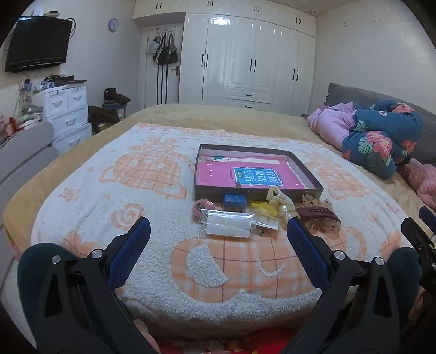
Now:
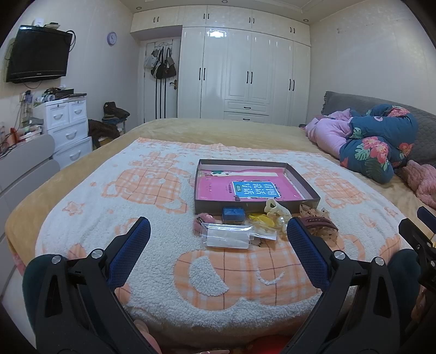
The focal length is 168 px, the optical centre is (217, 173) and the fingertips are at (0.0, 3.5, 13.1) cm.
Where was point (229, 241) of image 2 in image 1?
[229, 229]
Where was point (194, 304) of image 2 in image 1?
[192, 295]
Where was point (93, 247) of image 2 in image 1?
[88, 234]
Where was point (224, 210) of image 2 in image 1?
[225, 196]
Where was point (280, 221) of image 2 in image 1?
[282, 210]
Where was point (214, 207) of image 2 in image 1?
[214, 193]
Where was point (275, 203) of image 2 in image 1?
[278, 190]
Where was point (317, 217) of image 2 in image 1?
[320, 207]
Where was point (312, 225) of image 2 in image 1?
[315, 215]
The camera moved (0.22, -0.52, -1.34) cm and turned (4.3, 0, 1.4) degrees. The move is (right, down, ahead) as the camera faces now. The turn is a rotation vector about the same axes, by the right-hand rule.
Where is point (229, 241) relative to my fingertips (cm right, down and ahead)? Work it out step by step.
Match in image 1: (229, 229)
Lens distortion: small
Without the rotation = (229, 229) rotated by (-4.3, 0, -1.4) degrees = (231, 243)
Disparity in x = 231 - 229 = 2 px, too small to triangulate
Depth by eye ≈ 25.8 cm
Right of the camera ≈ 1.9 cm
Down from the camera ≈ 11.1 cm
From the fingertips = (right, down, depth) - fingertips = (1.9, 11.1, 25.8) - (0.0, 3.5, 13.1) = (1.9, 7.6, 12.7) cm
Would closing now pinch that exact spot? no
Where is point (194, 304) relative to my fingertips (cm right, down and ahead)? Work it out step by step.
Match in image 1: (192, 295)
Lens distortion: too large to triangulate
Depth by eye ≈ 17.4 cm
Right of the camera ≈ -3.1 cm
Down from the camera ≈ 17.7 cm
From the fingertips = (right, down, depth) - fingertips = (-3.1, 17.7, 17.4) - (0.0, 3.5, 13.1) = (-3.1, 14.2, 4.3) cm
Would closing now pinch that exact spot? no
